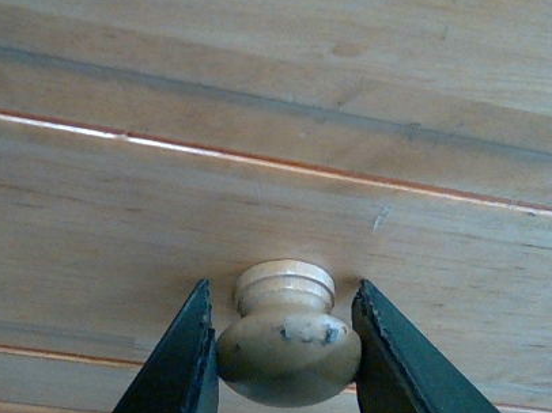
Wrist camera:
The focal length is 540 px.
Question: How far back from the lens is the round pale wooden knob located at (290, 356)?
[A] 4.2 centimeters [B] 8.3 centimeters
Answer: B

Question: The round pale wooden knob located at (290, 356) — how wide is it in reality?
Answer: 2.0 centimeters

